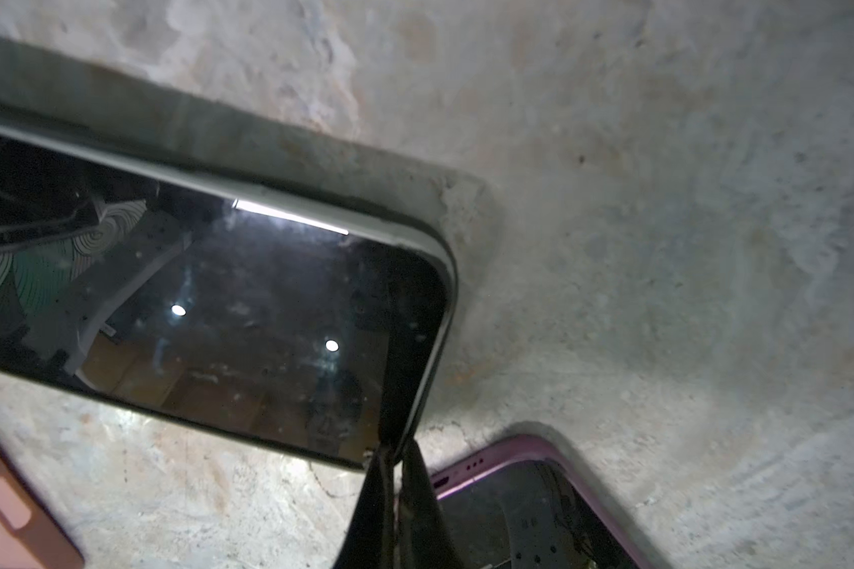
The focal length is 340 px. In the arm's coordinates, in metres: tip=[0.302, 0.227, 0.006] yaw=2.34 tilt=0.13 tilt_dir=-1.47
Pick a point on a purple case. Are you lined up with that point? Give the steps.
Purple case: pixel (525, 506)
Where the gripper would land: (394, 425)
Offset right in the image ≈ 0.039 m
Offset up in the image ≈ -0.017 m
Image right, in the arm's axes = (cos(yaw), sin(yaw)) = (cos(2.34), sin(2.34)) = (-0.696, 0.718)
Image up, in the arm's axes = (-sin(yaw), cos(yaw)) = (-0.718, -0.696)
Move = offset right * image right + offset up * image up = 0.039 * (-0.696, 0.718) + (-0.017) * (-0.718, -0.696) = (-0.015, 0.040) m
New position = tip + move = (0.302, 0.227) + (-0.015, 0.040) = (0.287, 0.267) m
Length of the move = sqrt((-0.015)^2 + 0.040^2) = 0.043 m
Lined up (within 0.02 m)? 0.043 >= 0.02, so no
